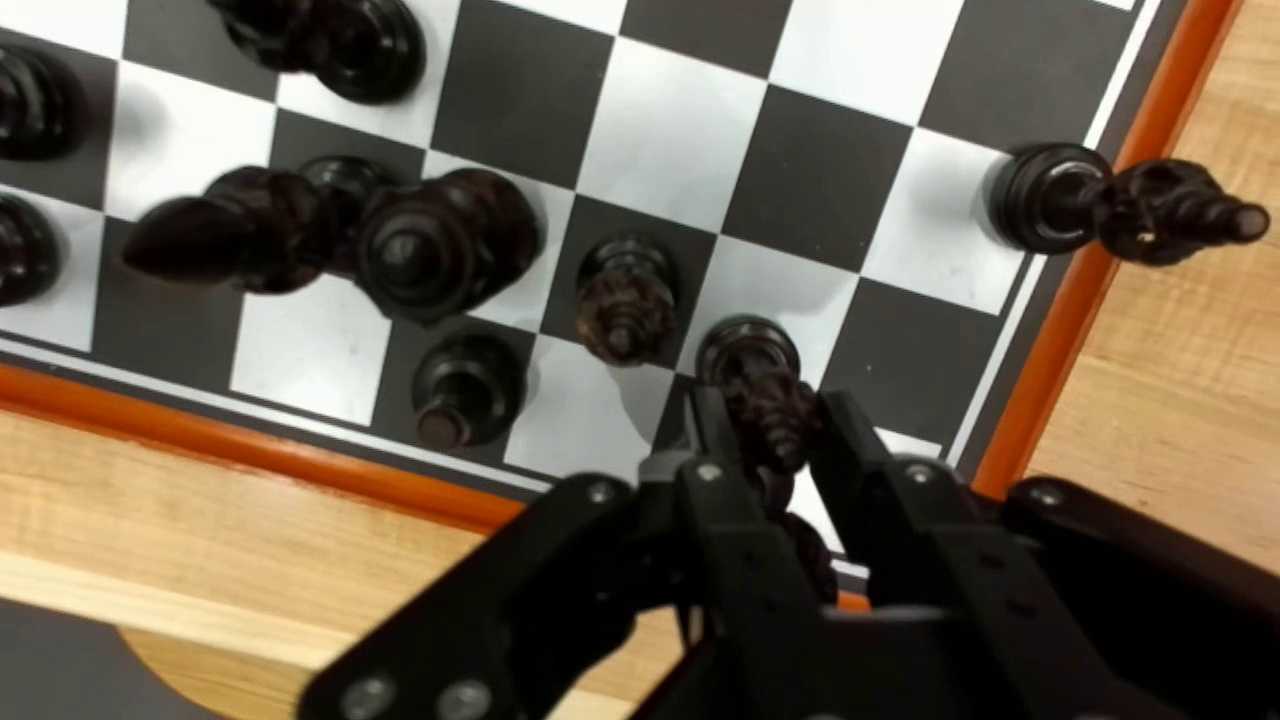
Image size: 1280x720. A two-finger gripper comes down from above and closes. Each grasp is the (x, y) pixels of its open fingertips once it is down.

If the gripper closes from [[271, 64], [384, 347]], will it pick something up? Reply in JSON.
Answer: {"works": false, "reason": "slips"}

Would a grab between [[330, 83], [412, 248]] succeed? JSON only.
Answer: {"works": false, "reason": "misses"}

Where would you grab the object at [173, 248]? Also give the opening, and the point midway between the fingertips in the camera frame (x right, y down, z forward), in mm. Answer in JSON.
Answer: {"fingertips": [[139, 179], [357, 270]], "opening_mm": 42, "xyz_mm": [-73, -25, 138]}

